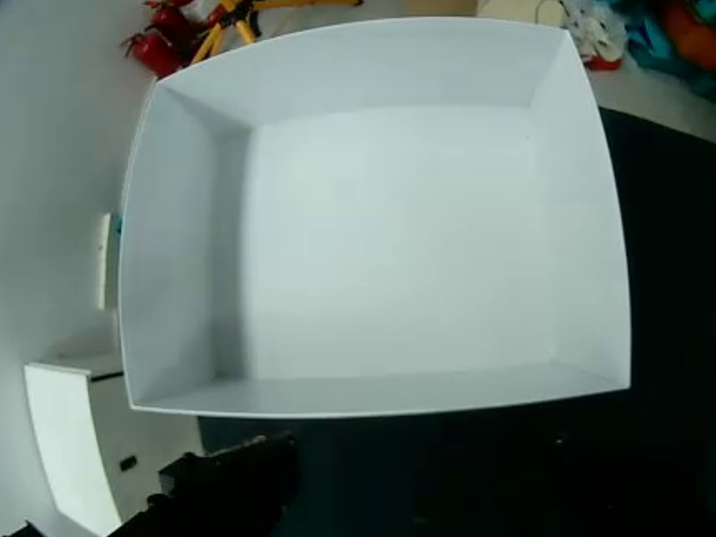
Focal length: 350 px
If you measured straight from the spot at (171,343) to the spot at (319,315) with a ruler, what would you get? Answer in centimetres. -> 15.4 cm
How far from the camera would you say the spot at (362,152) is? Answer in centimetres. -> 36.8 cm
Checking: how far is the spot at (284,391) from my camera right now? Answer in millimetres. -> 285 mm
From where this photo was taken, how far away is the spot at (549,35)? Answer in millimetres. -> 218 mm
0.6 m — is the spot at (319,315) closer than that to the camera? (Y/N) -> Y
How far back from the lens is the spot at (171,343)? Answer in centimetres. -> 30.0 cm
